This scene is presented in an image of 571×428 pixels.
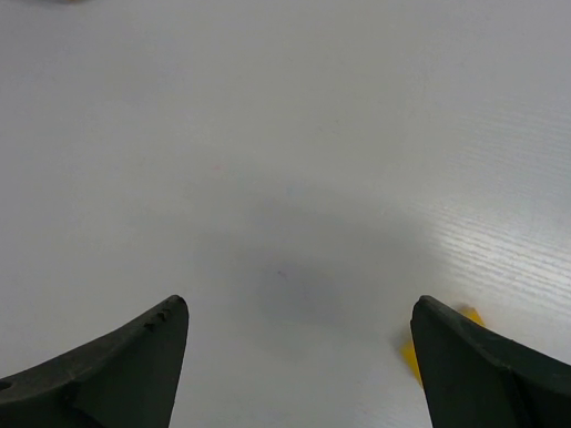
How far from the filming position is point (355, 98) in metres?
0.356

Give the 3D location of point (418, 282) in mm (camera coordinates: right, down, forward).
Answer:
(104, 53, 333)

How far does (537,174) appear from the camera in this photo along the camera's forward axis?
0.314 meters

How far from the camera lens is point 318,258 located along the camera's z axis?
357 millimetres

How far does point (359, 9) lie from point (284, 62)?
0.074 meters

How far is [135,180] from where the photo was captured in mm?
410

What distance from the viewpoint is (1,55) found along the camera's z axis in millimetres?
464

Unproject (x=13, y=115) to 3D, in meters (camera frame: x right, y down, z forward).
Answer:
(-0.275, -0.099, 0.455)

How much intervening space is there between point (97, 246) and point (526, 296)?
37.4 cm

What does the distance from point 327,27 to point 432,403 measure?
1.060 ft

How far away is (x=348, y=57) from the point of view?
0.360 metres

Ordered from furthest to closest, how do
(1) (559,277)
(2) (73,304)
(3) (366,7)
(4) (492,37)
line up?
(2) (73,304), (3) (366,7), (4) (492,37), (1) (559,277)

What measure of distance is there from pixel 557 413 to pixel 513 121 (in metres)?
0.307

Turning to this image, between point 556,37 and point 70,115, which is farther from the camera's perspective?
point 70,115

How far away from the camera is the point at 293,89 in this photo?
1.219ft

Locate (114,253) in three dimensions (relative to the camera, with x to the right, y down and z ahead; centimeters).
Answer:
(-15.9, 3.7, 41.3)

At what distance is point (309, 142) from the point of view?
36.5cm

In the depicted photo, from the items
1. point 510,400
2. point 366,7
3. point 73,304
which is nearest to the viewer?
point 510,400

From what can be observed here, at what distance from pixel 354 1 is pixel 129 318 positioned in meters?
0.340

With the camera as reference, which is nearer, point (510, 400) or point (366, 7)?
point (510, 400)

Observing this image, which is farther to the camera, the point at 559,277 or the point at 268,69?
the point at 268,69

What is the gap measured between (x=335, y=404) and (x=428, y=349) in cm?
25.0

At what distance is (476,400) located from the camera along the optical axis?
90mm
